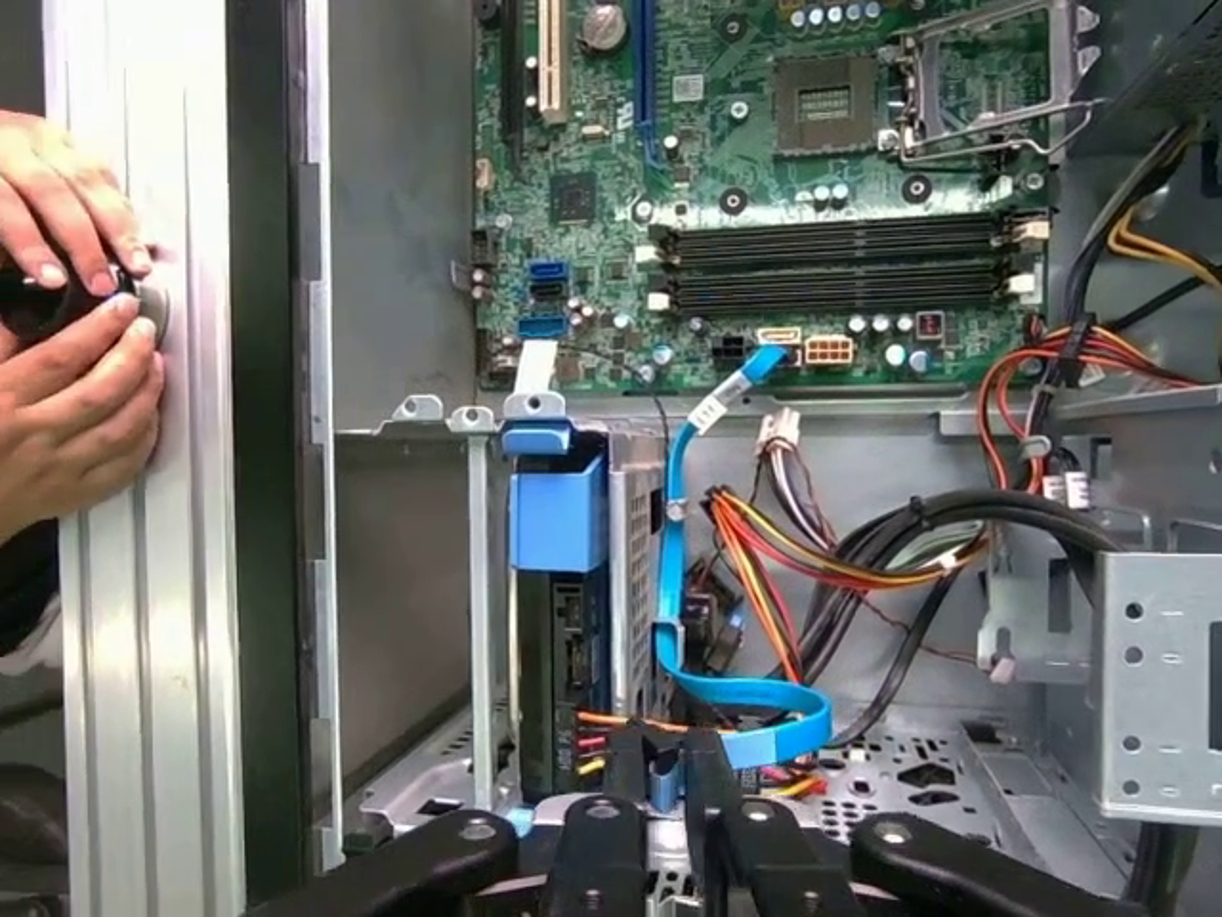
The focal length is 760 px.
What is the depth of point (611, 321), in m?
0.338
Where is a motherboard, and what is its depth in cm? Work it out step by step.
Position in the image: (711, 180)
Opposite edges: (476, 198), (1049, 198)
Size in the image = 1049 - 476 = 573 px
True size: about 24.3 cm
Distance from the camera = focal length * true size / size in the image = 760 * 24.3 / 573 = 32.2 cm
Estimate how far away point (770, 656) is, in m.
0.343
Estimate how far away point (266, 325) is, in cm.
20.2
